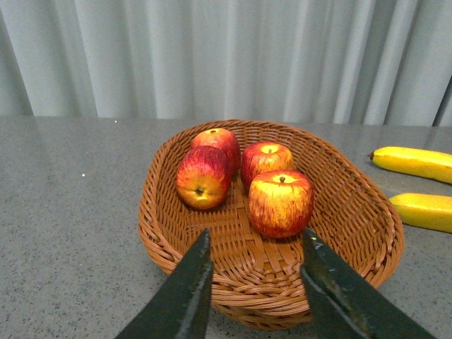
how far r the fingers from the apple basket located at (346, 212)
Around 229 mm to the apple basket located at (346, 212).
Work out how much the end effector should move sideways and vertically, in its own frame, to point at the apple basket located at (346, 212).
In the gripper's own frame, pointing the fingers straight at the apple basket located at (346, 212) calls for a shift of 119 mm to the right and 115 mm down.
